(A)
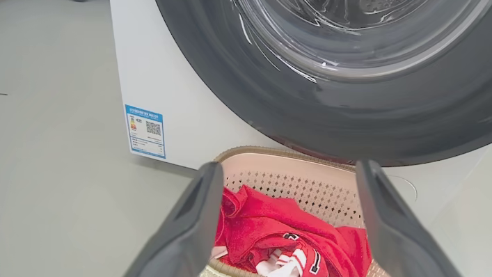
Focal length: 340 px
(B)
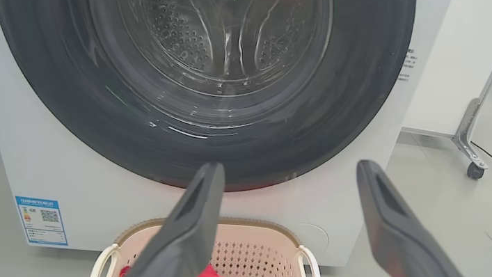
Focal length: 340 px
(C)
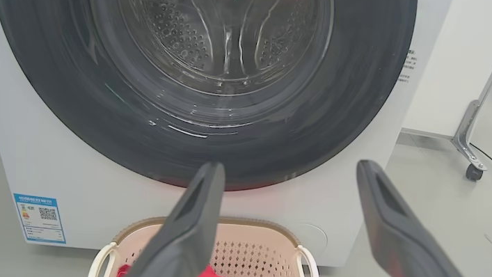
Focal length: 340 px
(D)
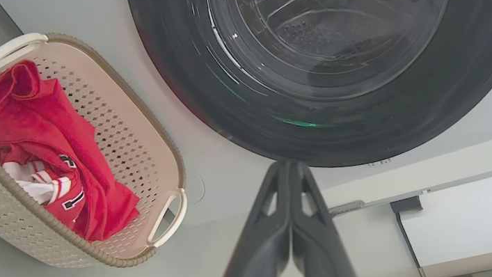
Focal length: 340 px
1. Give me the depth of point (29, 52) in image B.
The depth is 414 mm.
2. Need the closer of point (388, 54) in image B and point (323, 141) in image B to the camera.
Point (388, 54) in image B, it seems.
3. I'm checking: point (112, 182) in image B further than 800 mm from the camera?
Nope
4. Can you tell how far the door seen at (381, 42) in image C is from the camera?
Maybe 370 mm.
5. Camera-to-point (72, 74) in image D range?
It's 503 mm away.
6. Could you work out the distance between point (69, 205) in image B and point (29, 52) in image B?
They're about 263 mm apart.
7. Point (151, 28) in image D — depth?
The depth is 442 mm.
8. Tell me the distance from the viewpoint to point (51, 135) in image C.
The depth is 508 mm.
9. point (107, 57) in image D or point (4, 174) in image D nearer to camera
That's point (4, 174) in image D.
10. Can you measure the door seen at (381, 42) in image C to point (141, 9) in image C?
Estimated: 304 mm.
